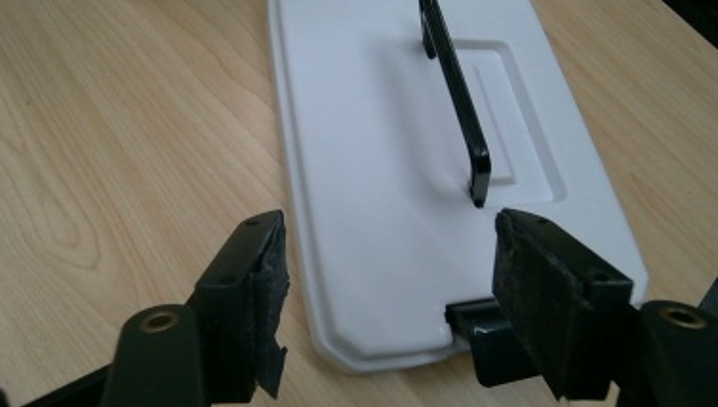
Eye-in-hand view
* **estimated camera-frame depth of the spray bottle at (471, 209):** no spray bottle visible
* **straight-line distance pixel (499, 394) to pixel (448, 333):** 55mm
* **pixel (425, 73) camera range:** 239mm
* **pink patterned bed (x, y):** not in the image
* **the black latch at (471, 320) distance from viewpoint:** 172mm
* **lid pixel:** (381, 174)
